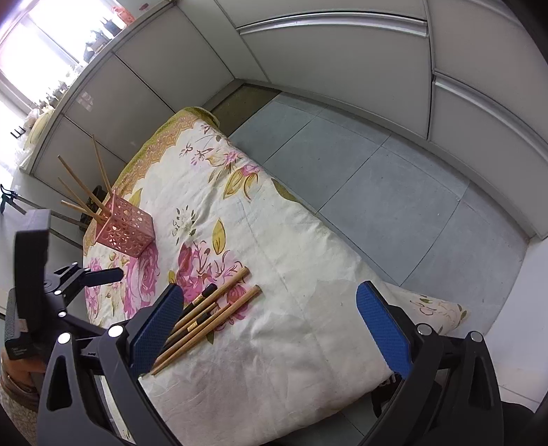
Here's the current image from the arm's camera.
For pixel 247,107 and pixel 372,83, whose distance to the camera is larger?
pixel 247,107

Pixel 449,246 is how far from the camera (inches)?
15.5 in

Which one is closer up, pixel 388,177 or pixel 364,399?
pixel 364,399

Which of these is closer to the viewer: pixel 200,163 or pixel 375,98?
pixel 200,163

